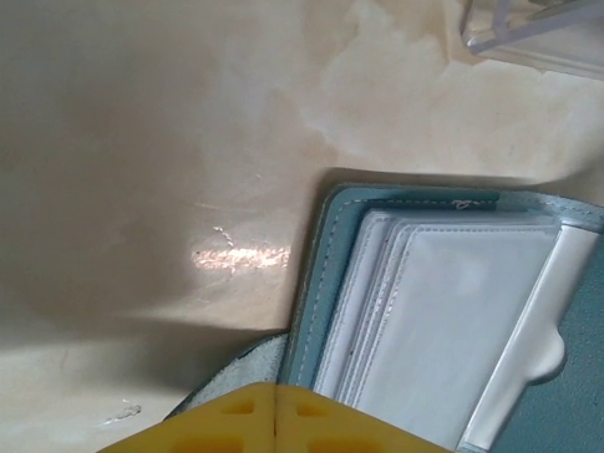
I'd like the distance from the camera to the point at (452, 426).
6.5 inches.
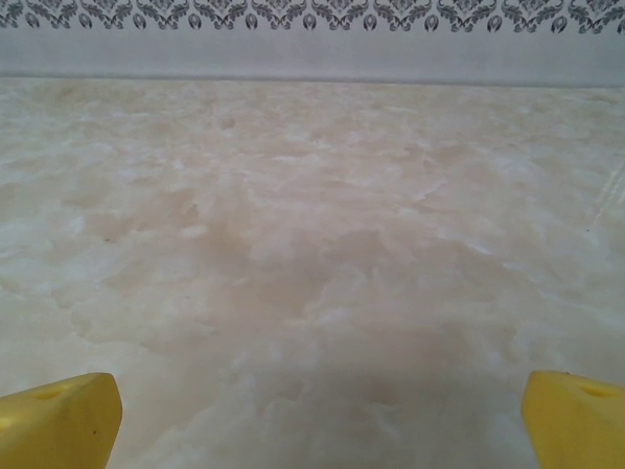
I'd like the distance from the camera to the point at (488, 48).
15.6 inches.
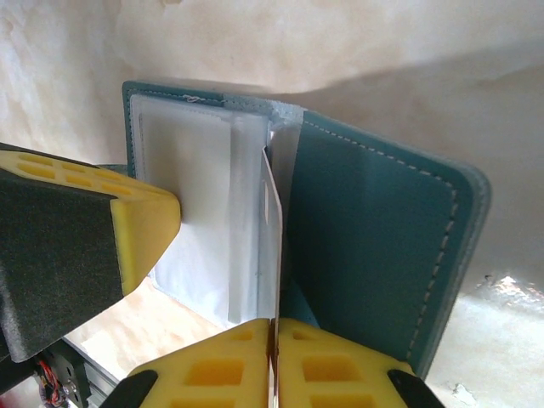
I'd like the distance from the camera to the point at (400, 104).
3.7 inches.
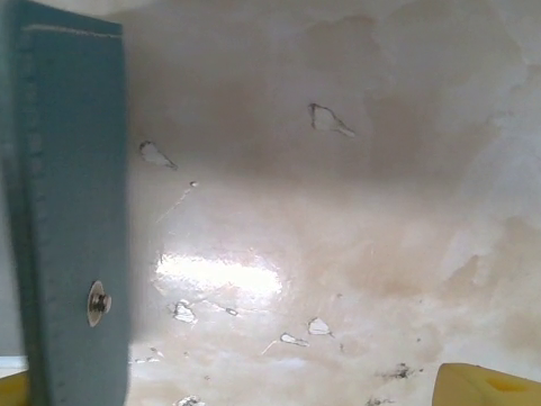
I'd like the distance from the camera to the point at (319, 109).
5.2 inches.
